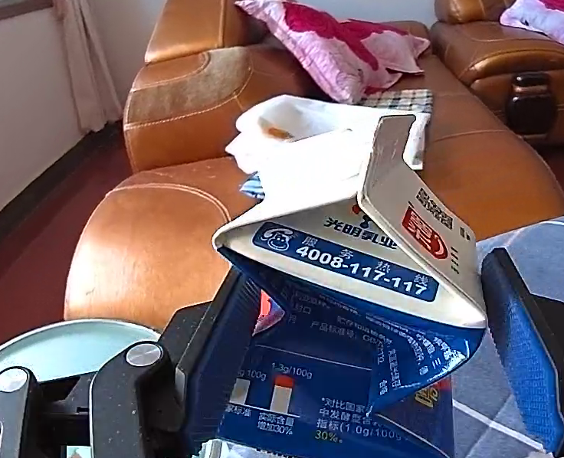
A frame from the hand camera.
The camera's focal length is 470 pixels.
Give me the depth of the spot at (119, 224). Give it in cm.
About 93cm.
depth of the spot at (119, 169) relative to the spot at (85, 211), how much more
Give it in cm.
About 33cm.
What's the distance to the spot at (478, 229) from the camera position (cm)?
About 75cm.
Between the spot at (188, 77) and the spot at (479, 47), which is further from where the shot was taken?
The spot at (479, 47).
How far would I have to move to get from the spot at (479, 47) to the spot at (119, 169) in a straight line (cm)?
About 177cm.
How far is the spot at (301, 88) from me, looking through this camera (cm)?
About 132cm.
